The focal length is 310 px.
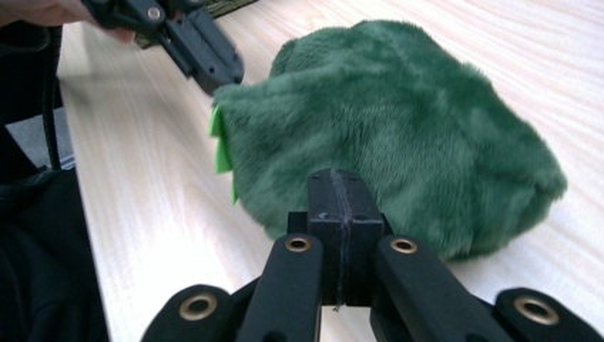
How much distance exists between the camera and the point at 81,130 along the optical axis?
0.883 feet

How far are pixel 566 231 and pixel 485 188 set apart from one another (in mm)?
72

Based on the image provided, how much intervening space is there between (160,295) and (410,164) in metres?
0.151

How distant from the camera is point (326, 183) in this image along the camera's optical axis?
0.093 m

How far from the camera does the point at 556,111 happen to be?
20.1 centimetres

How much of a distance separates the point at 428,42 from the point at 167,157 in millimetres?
191

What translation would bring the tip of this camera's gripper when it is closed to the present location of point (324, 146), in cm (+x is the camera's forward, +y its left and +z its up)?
(1.1, 0.0, 1.6)

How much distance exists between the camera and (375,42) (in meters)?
0.154

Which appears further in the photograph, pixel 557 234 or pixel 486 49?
pixel 486 49

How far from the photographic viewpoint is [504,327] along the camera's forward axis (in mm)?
51

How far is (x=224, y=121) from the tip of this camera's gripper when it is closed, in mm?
48

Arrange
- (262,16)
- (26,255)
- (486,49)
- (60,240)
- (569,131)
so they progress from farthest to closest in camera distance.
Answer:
(262,16) → (60,240) → (26,255) → (486,49) → (569,131)

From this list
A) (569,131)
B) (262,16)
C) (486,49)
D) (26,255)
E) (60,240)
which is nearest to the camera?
(569,131)

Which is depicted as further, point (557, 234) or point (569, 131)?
point (569, 131)

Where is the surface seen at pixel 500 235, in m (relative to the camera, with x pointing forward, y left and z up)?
(0.116, -0.075, -0.025)

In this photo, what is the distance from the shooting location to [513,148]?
12.8cm

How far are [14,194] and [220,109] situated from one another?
0.327m

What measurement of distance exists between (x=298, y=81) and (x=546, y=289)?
150 mm

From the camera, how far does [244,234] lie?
0.610 feet

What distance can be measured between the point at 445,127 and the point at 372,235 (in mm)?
81

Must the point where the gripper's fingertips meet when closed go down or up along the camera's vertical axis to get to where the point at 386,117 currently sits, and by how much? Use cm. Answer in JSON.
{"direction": "up", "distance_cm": 3.0}

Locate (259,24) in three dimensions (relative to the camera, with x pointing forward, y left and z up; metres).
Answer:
(0.323, 0.043, 0.153)

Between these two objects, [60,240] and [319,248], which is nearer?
[319,248]

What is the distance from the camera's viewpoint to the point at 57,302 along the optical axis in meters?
0.248

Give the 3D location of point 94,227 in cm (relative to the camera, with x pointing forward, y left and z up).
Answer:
(20.6, 13.8, -3.8)

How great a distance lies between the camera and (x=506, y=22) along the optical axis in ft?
0.859

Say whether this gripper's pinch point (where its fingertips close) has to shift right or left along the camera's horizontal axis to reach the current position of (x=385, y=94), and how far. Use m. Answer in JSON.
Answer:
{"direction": "right", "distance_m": 0.028}
